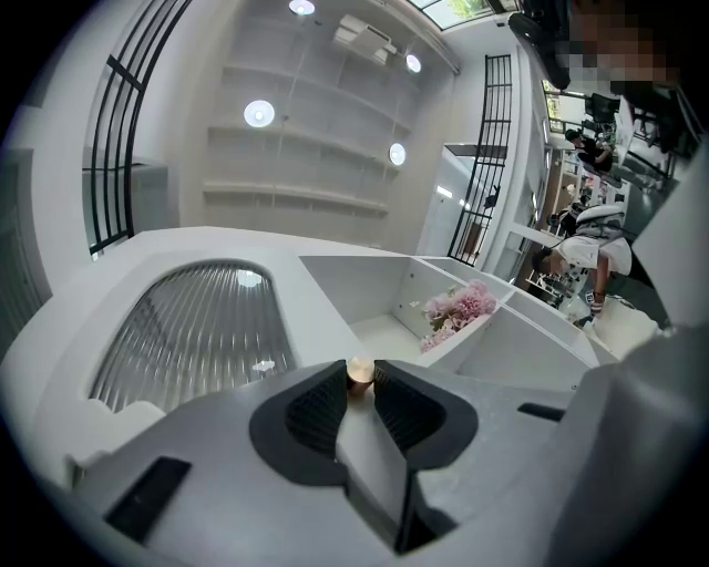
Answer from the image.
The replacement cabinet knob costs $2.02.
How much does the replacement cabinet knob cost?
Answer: $2.02
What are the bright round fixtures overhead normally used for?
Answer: lighting the room
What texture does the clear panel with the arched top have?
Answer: ribbed
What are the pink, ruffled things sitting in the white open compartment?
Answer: flowers
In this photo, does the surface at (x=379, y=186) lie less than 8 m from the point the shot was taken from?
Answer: Yes
